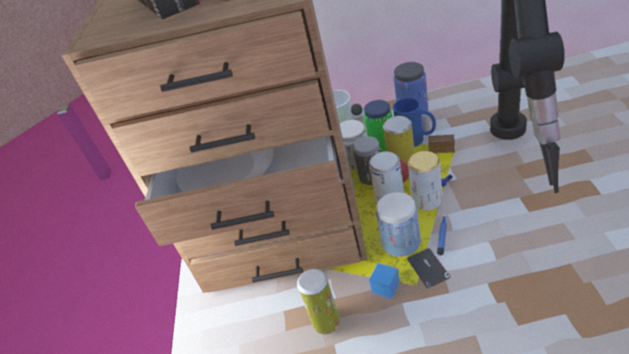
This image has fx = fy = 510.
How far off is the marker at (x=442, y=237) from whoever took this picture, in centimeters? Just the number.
103.2
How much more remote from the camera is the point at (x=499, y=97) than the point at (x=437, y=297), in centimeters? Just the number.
24.3
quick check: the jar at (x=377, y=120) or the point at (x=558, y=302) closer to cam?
point at (x=558, y=302)
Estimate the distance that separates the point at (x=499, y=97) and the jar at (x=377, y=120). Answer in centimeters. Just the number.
29.3
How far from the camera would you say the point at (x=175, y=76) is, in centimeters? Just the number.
73.7
